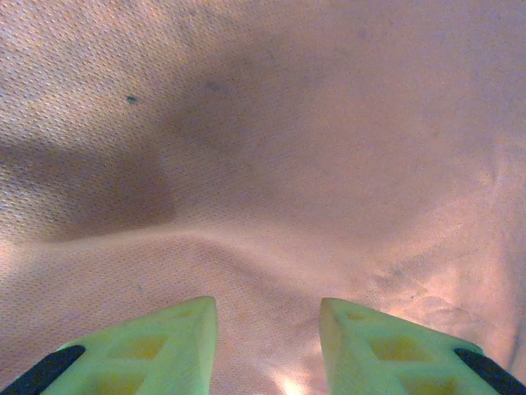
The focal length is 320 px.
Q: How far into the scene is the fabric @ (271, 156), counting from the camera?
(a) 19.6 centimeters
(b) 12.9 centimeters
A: (b)
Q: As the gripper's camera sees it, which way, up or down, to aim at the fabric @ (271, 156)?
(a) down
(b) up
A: (b)
